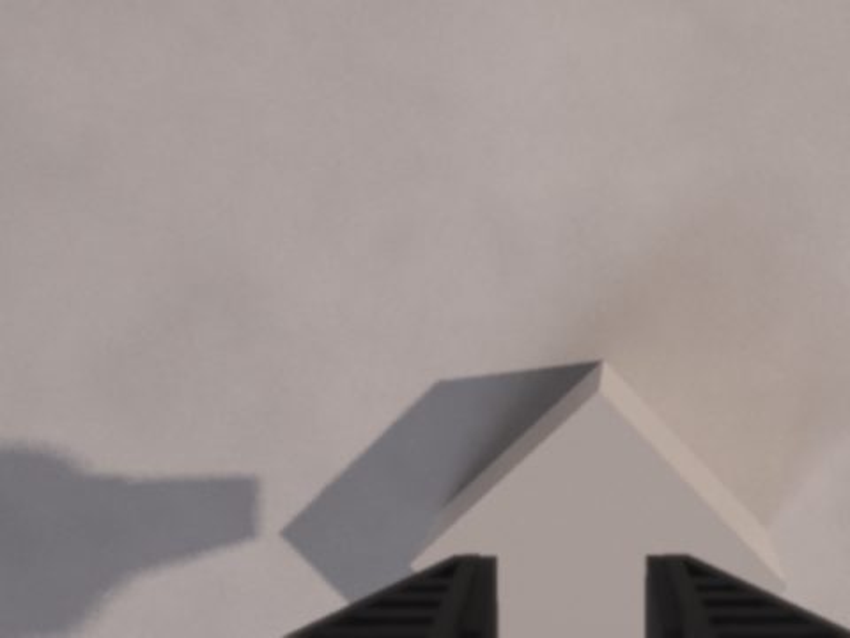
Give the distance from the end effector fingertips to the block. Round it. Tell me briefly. Approximately 4cm.
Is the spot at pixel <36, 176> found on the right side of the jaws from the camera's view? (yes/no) No.
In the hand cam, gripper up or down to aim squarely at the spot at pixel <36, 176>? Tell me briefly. In the picture, up.
